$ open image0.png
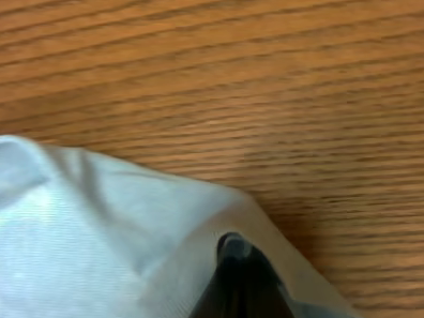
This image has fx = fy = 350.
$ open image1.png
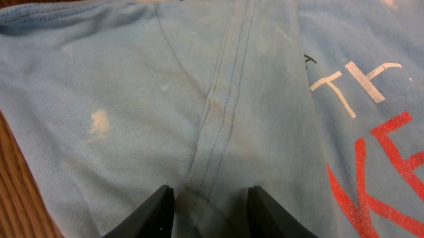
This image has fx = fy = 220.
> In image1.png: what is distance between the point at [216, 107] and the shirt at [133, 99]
52 mm
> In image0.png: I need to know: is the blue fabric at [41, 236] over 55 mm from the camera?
yep
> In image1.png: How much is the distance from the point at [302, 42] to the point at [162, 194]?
134 mm
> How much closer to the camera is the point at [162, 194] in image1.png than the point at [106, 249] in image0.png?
40 mm
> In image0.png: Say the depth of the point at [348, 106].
123 mm
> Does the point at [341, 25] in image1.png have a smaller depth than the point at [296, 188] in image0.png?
nope
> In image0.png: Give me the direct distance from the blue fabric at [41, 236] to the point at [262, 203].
76 mm
